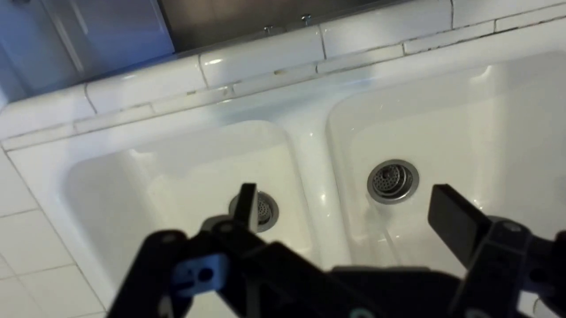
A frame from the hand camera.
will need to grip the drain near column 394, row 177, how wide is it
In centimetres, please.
11.1 centimetres
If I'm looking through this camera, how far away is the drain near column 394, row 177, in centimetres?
70.9 centimetres
